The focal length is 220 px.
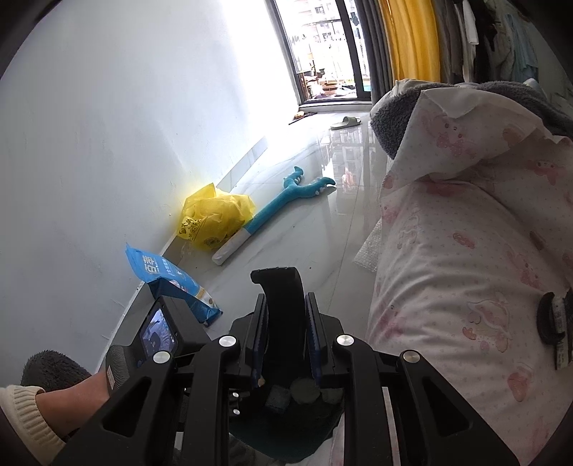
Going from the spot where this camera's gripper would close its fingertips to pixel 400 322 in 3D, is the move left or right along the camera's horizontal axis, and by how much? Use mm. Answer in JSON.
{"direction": "right", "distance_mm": 111}

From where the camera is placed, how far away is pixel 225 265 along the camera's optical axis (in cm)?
85.3

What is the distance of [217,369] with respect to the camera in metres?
0.061

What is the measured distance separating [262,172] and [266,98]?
0.690 meters

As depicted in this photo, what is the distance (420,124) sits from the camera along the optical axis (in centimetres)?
19.9

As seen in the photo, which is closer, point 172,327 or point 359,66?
point 172,327

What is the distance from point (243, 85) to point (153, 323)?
58.02 inches

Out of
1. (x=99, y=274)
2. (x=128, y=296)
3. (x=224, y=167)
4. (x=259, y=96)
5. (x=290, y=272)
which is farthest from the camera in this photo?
(x=259, y=96)

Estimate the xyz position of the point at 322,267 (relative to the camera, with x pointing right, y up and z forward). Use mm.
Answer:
(125, -87, 735)

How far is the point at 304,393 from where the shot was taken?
0.450 meters

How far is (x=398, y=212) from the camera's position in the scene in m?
0.304

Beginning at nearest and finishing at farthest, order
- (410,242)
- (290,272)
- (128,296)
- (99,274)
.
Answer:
(290,272) < (410,242) < (99,274) < (128,296)

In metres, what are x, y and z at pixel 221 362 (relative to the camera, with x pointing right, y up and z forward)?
(-0.022, -0.042, 0.066)

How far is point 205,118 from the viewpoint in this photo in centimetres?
95.1

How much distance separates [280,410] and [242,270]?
51.6 centimetres

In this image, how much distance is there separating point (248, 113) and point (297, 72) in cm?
98.4

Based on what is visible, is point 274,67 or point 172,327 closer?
point 172,327

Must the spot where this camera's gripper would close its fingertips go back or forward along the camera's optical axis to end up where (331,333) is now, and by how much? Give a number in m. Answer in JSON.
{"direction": "back", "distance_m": 0.045}

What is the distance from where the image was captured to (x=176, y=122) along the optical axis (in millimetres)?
797

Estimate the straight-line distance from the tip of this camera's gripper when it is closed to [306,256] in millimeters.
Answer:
659

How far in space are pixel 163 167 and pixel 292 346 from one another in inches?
37.24

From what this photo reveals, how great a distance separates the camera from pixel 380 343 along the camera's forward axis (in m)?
0.206

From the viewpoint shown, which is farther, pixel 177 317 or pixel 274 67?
pixel 274 67

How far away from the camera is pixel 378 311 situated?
254 mm

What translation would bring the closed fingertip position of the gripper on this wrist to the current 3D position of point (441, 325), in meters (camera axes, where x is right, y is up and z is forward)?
(0.129, -0.033, 0.011)

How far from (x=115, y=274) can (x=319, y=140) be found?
141.2 cm

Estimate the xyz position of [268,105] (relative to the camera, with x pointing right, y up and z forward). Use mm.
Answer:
(-131, 1046, 1452)
